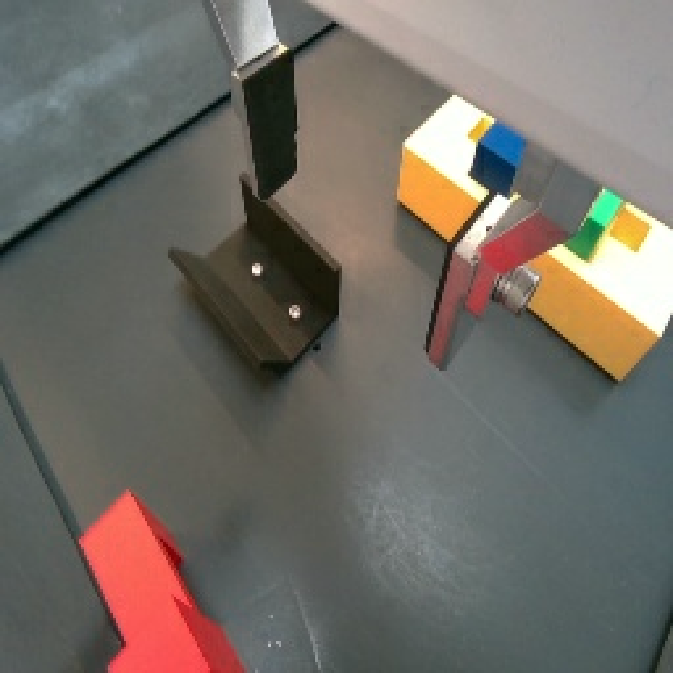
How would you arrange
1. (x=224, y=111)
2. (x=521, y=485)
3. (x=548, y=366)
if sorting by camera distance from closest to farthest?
(x=521, y=485), (x=548, y=366), (x=224, y=111)

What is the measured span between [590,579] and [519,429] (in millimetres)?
85

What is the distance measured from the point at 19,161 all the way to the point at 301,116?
28.9 centimetres

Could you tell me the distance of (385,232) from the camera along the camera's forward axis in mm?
401

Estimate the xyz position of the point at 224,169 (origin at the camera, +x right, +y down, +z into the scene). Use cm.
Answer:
(-11.3, -13.6, 44.3)

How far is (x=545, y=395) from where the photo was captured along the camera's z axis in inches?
12.82

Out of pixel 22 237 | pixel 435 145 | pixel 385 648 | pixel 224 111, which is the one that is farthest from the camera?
pixel 224 111

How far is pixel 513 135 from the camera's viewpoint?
13.18 inches

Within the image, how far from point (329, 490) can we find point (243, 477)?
0.211 feet

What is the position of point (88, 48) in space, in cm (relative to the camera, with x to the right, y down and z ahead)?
(-24.9, -22.3, 42.0)

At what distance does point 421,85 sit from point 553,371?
314 mm

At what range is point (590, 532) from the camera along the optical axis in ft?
0.924

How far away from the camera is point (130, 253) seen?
39.3 centimetres

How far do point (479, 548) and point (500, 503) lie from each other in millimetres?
30

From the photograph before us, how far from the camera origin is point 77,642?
9.26 inches

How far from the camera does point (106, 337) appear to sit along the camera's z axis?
35.3 centimetres

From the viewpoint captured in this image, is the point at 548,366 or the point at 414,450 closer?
the point at 414,450

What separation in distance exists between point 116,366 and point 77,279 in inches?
3.57

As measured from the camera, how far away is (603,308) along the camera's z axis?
0.306 meters

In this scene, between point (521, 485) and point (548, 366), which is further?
point (548, 366)

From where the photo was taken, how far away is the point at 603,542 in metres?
0.279

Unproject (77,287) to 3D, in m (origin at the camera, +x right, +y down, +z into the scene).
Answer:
(-0.232, -0.034, 0.376)

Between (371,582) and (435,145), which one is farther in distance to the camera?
(435,145)
